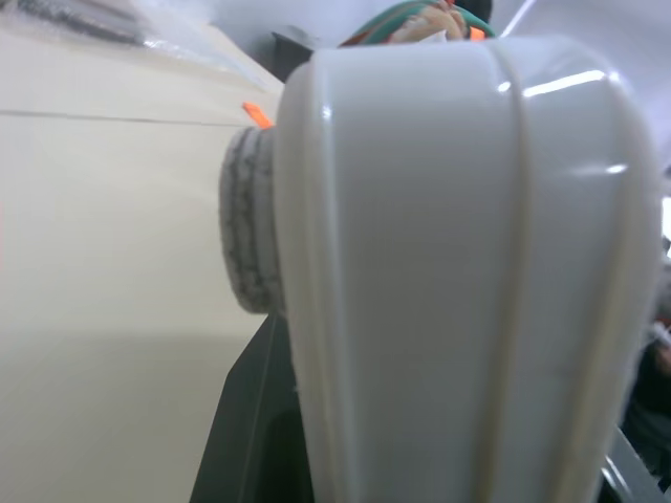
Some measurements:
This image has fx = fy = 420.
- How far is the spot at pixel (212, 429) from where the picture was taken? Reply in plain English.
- From the lens, the spot at pixel (212, 429) is about 0.060 meters away.
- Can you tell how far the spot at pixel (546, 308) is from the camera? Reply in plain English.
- The spot at pixel (546, 308) is at a depth of 0.052 meters.
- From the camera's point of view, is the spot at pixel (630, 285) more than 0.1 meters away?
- Nope
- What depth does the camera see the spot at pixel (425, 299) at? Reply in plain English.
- In camera coordinates, the spot at pixel (425, 299) has a depth of 0.052 meters.
